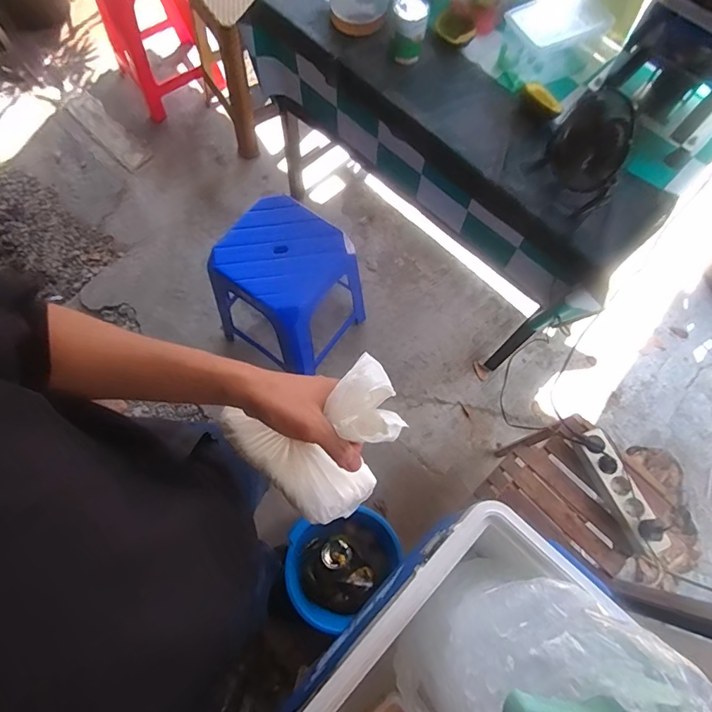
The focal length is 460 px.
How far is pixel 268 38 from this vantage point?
3.669 feet

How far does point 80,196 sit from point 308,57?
106.5 cm

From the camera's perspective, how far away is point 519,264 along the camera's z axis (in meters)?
1.020

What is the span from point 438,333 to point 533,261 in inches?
22.44

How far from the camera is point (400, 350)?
60.24 inches

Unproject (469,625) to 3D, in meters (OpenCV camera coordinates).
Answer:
(0.129, 0.308, 0.529)

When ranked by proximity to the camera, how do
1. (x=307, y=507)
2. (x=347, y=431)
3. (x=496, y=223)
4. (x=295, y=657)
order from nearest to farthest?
(x=347, y=431)
(x=307, y=507)
(x=496, y=223)
(x=295, y=657)

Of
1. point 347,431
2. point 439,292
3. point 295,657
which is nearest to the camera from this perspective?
point 347,431

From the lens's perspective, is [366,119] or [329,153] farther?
[329,153]

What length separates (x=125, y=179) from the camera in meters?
1.669

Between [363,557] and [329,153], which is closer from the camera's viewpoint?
[363,557]

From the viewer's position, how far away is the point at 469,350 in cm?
150.8

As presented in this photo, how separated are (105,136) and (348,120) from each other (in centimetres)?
113.1

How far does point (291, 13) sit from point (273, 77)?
0.178 meters

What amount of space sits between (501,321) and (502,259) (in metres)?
0.509

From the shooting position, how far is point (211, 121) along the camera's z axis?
1.727 meters

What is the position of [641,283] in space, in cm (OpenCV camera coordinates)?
(92.9, -23.5, 150.6)

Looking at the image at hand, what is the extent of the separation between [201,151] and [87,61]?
0.591 meters

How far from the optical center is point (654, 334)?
1.533 m

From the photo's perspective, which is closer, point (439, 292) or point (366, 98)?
point (366, 98)

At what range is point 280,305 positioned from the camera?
1.077 m

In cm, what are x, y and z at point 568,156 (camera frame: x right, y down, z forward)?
(39.4, -36.9, 85.7)

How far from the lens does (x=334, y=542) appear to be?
120.9 centimetres
